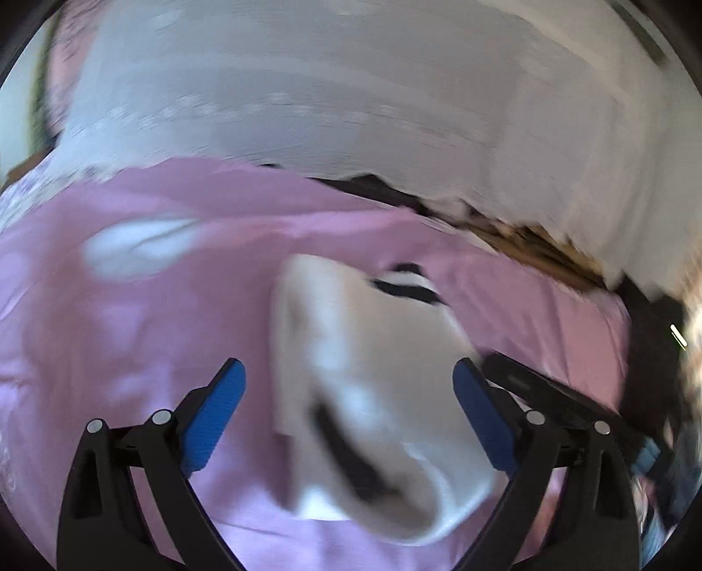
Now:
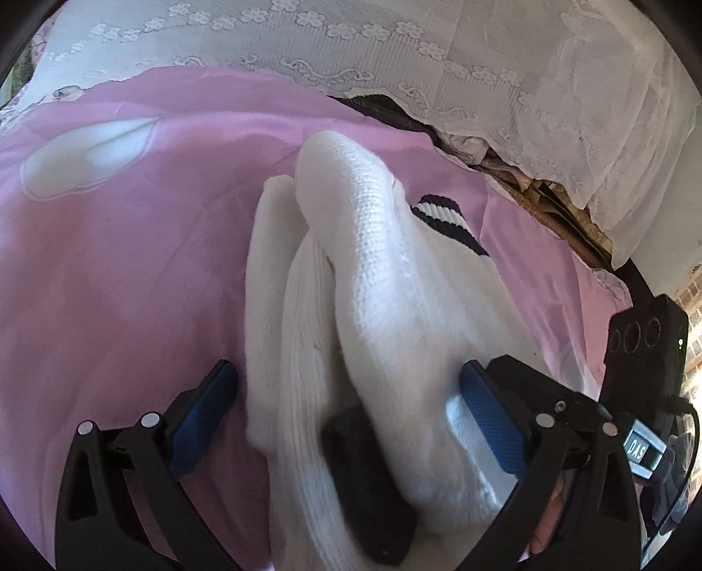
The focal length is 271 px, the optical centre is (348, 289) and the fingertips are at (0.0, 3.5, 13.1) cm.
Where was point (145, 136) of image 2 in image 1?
[188, 236]
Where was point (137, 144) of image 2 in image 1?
[182, 242]
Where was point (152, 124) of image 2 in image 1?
[191, 226]
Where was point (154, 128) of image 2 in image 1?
[193, 230]
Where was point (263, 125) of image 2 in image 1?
[276, 225]
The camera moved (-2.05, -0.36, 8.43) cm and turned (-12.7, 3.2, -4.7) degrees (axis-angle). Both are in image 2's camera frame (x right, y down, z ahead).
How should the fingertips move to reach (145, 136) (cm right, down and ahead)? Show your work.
Same point in image 1: (188, 236)
Lens distortion: too large to triangulate
Depth by eye ~ 15.4 cm
Right of the camera ~ -17.3 cm
Down from the camera ~ -13.1 cm
From the fingertips = (right, down, depth) - fingertips = (-17.3, -13.1, 15.4) - (0.0, 3.5, 13.1) = (-17.3, -16.6, 2.3) cm
If I closed now, would that point be between the fingertips? no
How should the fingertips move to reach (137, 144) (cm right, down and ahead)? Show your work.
Same point in image 1: (182, 242)
Lens distortion: too large to triangulate
Depth by eye ~ 14.9 cm
Right of the camera ~ -17.6 cm
Down from the camera ~ -12.1 cm
From the fingertips = (right, down, depth) - fingertips = (-17.6, -12.1, 14.9) - (0.0, 3.5, 13.1) = (-17.6, -15.6, 1.8) cm
If I closed now, would that point be between the fingertips? no
